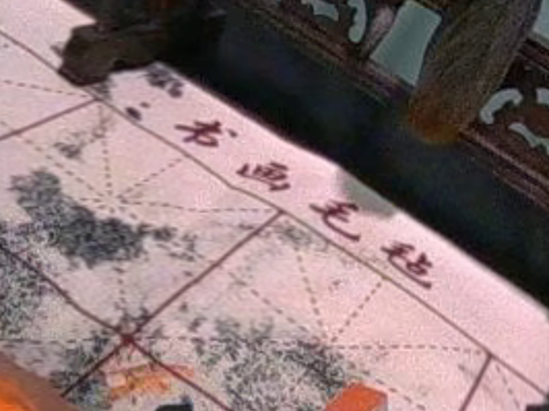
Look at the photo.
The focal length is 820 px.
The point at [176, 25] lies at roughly 40.1 centimeters from the camera.
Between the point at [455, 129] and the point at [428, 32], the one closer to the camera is the point at [455, 129].
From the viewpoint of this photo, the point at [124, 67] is 39.6 centimeters away.
